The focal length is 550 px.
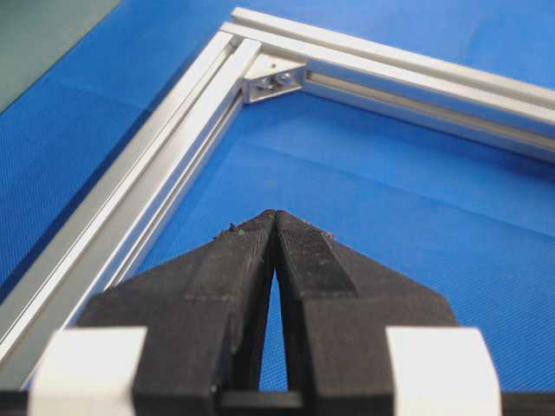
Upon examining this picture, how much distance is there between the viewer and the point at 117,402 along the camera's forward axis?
0.206 feet

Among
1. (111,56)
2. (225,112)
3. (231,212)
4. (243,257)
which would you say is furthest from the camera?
(111,56)

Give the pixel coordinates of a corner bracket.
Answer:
(274, 83)

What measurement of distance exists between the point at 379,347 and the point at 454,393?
10 millimetres

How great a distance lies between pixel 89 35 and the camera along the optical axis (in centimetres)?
38.0

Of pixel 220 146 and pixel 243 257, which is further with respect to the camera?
pixel 220 146

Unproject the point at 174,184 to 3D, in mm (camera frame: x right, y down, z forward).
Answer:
(-46, -10, 276)

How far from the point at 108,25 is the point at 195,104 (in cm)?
13.1

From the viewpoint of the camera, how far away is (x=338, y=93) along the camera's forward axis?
338 millimetres

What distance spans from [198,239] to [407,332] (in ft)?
0.694

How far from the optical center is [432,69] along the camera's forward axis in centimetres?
32.6

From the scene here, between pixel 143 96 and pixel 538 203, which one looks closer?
pixel 538 203

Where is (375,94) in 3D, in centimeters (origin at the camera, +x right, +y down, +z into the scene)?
(6.5, -6.6, 33.4)

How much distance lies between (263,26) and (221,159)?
97 millimetres

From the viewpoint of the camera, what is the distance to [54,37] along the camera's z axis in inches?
14.79

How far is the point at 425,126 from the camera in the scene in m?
0.334

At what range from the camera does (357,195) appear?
0.980 feet

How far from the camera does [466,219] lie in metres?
0.293
